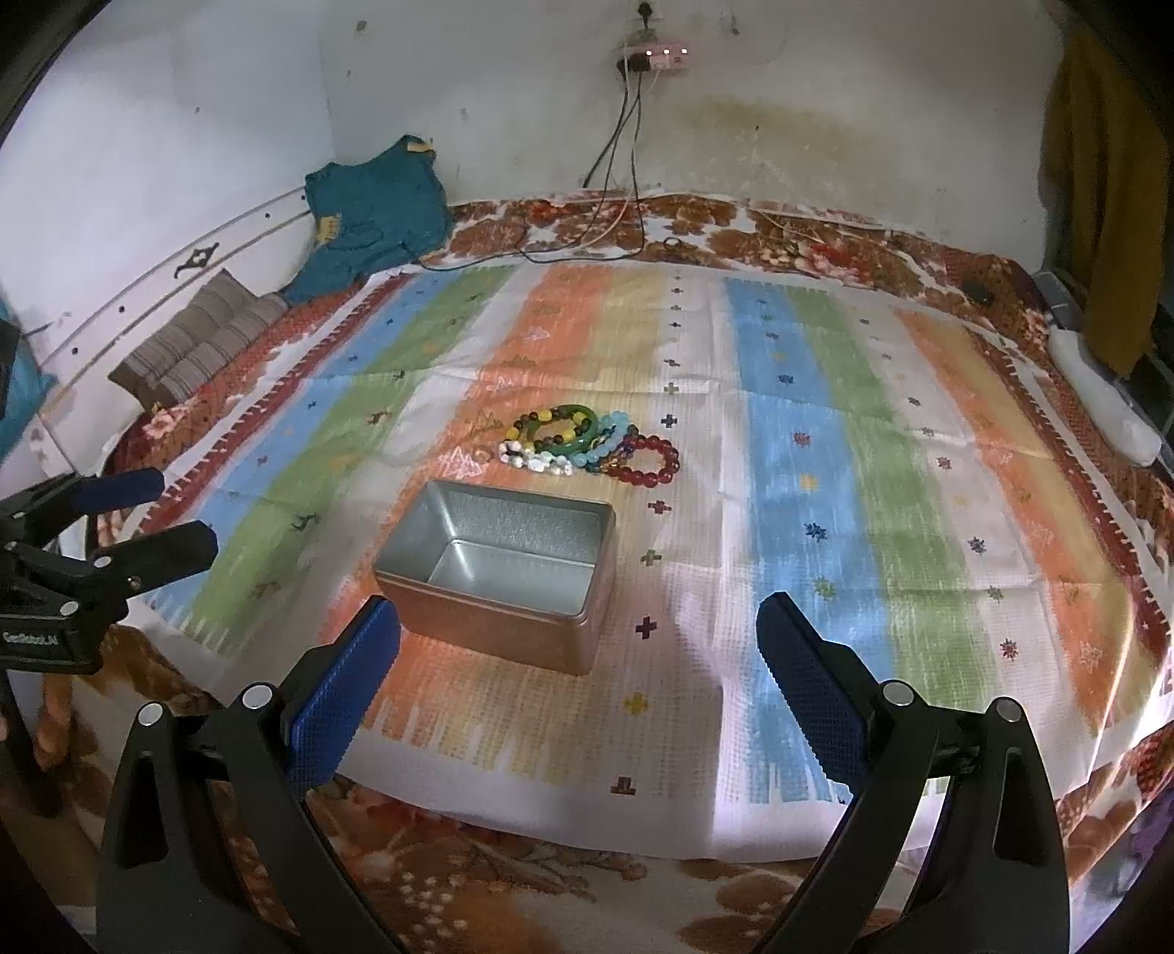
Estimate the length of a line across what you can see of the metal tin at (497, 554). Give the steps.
Actual span ≈ 11.2 cm
Endpoints: (476, 650), (512, 490)
Span in the image = √((512 − 476)² + (650 − 490)²) = 164 px
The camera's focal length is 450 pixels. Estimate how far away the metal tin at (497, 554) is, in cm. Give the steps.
Distance = focal length × actual span ÷ span in the image = 450 × 11.2 ÷ 164 = 30.7 cm
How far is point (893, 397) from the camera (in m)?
0.476
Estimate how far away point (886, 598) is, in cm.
29.2
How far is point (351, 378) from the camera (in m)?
0.556
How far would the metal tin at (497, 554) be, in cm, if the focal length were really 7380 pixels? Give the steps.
Distance = focal length × actual span ÷ span in the image = 7380 × 11.2 ÷ 164 = 504.0 cm
